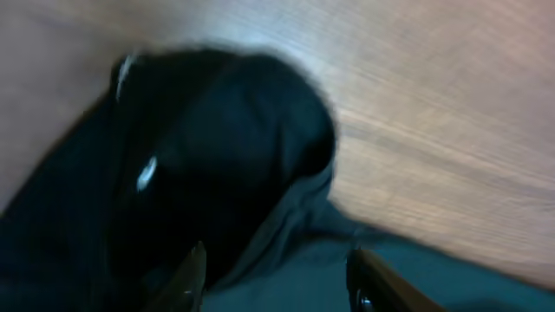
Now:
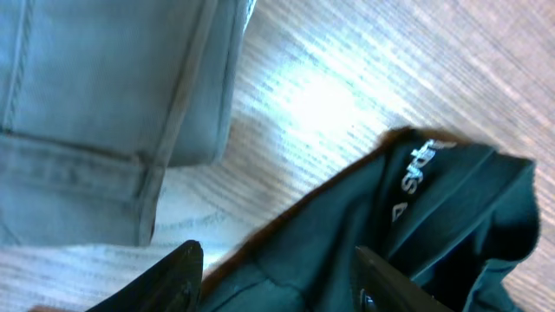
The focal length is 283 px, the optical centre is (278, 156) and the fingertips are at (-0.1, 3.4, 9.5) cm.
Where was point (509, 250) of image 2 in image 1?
[314, 162]
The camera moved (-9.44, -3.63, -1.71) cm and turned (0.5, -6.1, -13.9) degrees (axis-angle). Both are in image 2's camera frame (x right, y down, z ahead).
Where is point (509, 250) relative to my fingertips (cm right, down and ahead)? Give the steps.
In image 1: (314, 162)
Lens distortion: small
Corrected for the turn = (314, 162) rotated by (-0.5, 6.1, 13.9) degrees = (342, 177)
Parallax in x = 342 - 509 = -167 px
Pixels from centre = 342 - 278 = 64 px
Depth = (focal length * move right - pixels from centre * move ahead) / parallax = (283 * (-9.44) - 64 * (-1.71)) / (-167) = (-2671.52 - (-109.44)) / (-167) = -2562.08 / (-167) = 15.3 cm
Right of the camera ~ 12.7 cm
Down from the camera ~ 5.1 cm
Offset = (right, down, depth) - fingertips = (12.7, 5.1, 15.3) - (-0.1, 3.4, 9.5) = (12.8, 1.7, 5.8) cm
Is that point where the fingertips would close? no
